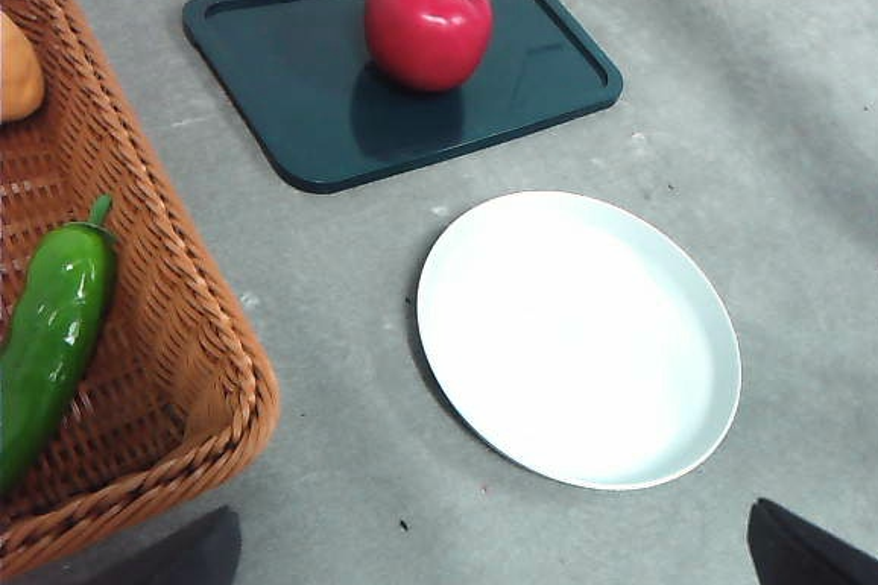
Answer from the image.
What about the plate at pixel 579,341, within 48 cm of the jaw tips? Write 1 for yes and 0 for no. 1
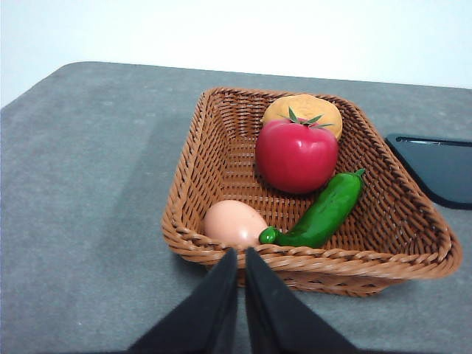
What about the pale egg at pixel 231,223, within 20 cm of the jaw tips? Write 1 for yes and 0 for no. 1
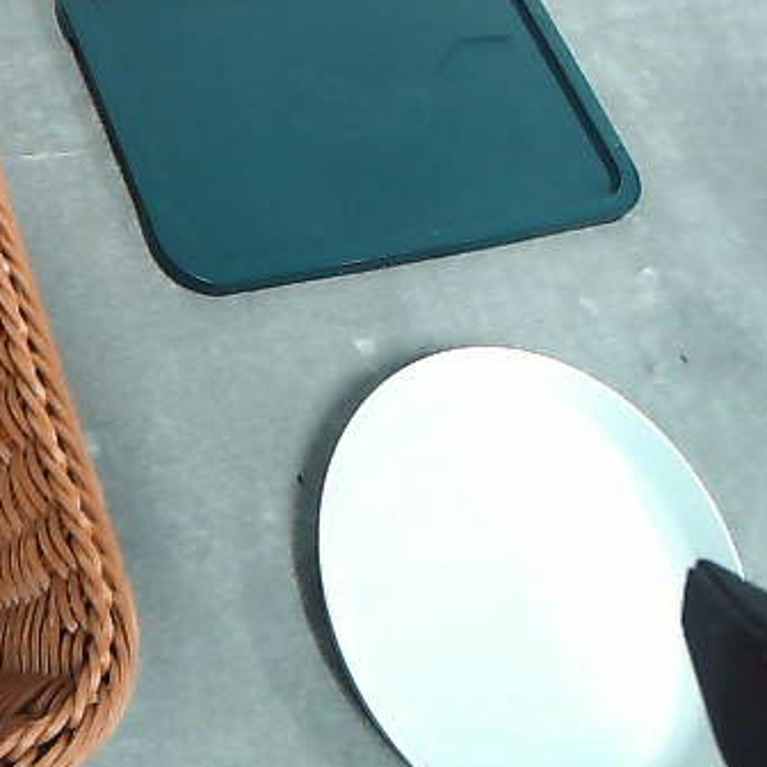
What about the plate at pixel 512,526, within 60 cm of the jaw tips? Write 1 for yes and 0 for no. 1
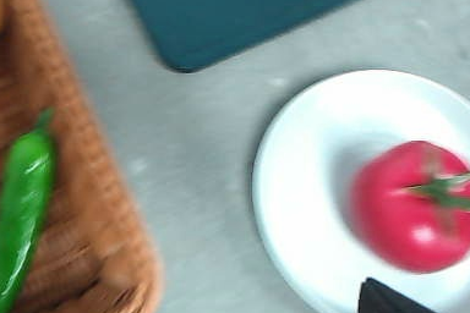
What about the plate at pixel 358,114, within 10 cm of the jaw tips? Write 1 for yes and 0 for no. 0
